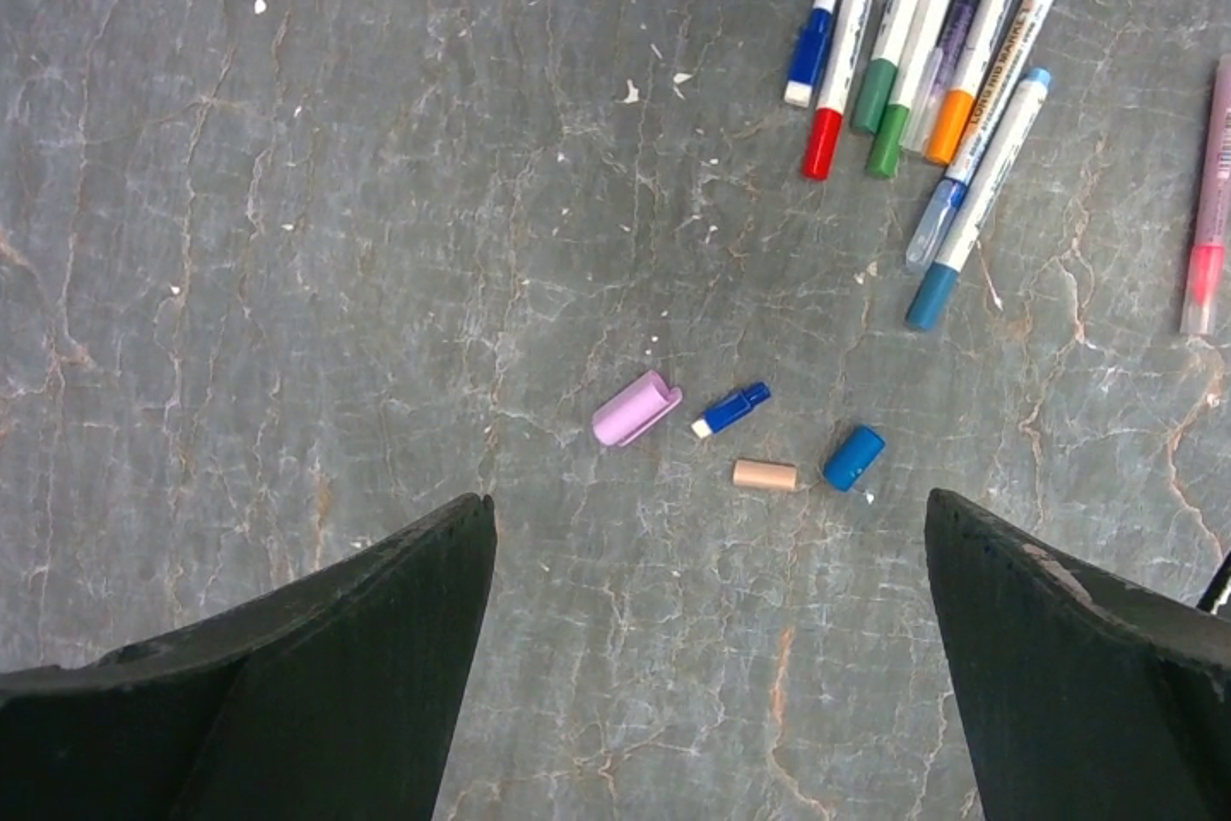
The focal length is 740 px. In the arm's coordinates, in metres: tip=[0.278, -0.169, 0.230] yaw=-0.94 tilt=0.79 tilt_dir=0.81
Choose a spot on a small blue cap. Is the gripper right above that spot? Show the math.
Small blue cap: pixel (734, 409)
Spot straight below the gripper: (790, 402)
Gap right in the picture ≈ -0.026 m
Gap up in the picture ≈ -0.002 m
Picture right, in the arm's axes = (cos(yaw), sin(yaw)) = (cos(-0.94), sin(-0.94)) = (0.590, -0.808)
Picture up, in the arm's axes = (-sin(yaw), cos(yaw)) = (0.808, 0.590)
Move = gap right * picture right + gap up * picture up = -0.026 * (0.590, -0.808) + (-0.002) * (0.808, 0.590) = (-0.017, 0.020) m
Goal = tip + move = (0.278, -0.169) + (-0.017, 0.020) = (0.261, -0.149) m
Distance to move = sqrt((-0.017)^2 + 0.020^2) = 0.026 m
Lined up (within 0.02 m)? 0.026 >= 0.02, so no
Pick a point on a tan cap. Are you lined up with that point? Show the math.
Tan cap: pixel (765, 478)
Spot straight below the gripper: (790, 402)
Gap right in the picture ≈ -0.012 m
Gap up in the picture ≈ -0.036 m
Picture right, in the arm's axes = (cos(yaw), sin(yaw)) = (cos(-0.94), sin(-0.94)) = (0.590, -0.808)
Picture up, in the arm's axes = (-sin(yaw), cos(yaw)) = (0.808, 0.590)
Move = gap right * picture right + gap up * picture up = -0.012 * (0.590, -0.808) + (-0.036) * (0.808, 0.590) = (-0.036, -0.012) m
Goal = tip + move = (0.278, -0.169) + (-0.036, -0.012) = (0.242, -0.181) m
Distance to move = sqrt((-0.036)^2 + (-0.012)^2) = 0.038 m
Lined up (within 0.02 m)? 0.038 >= 0.02, so no
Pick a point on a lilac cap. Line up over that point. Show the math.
Lilac cap: pixel (638, 413)
Spot straight below the gripper: (790, 402)
Gap right in the picture ≈ -0.071 m
Gap up in the picture ≈ -0.004 m
Picture right, in the arm's axes = (cos(yaw), sin(yaw)) = (cos(-0.94), sin(-0.94)) = (0.590, -0.808)
Picture up, in the arm's axes = (-sin(yaw), cos(yaw)) = (0.808, 0.590)
Move = gap right * picture right + gap up * picture up = -0.071 * (0.590, -0.808) + (-0.004) * (0.808, 0.590) = (-0.045, 0.055) m
Goal = tip + move = (0.278, -0.169) + (-0.045, 0.055) = (0.233, -0.114) m
Distance to move = sqrt((-0.045)^2 + 0.055^2) = 0.071 m
Lined up already (within 0.02 m)? 0.071 >= 0.02, so no
